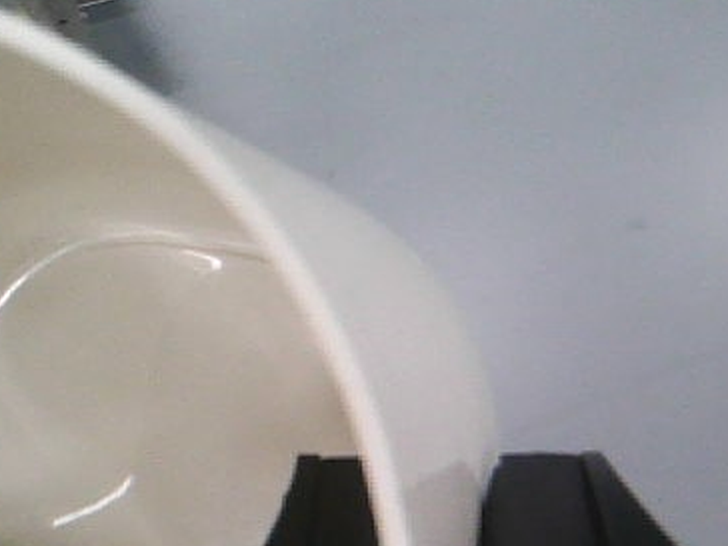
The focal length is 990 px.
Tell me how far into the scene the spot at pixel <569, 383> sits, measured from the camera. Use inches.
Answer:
about 48.8 inches
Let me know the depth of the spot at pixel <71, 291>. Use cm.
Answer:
about 18.2 centimeters
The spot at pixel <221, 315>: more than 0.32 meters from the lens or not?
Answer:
no
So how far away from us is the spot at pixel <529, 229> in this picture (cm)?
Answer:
about 132.7 centimeters
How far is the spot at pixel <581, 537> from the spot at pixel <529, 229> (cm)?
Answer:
about 124.7 centimeters
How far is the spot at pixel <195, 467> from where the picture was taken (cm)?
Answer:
about 18.6 centimeters
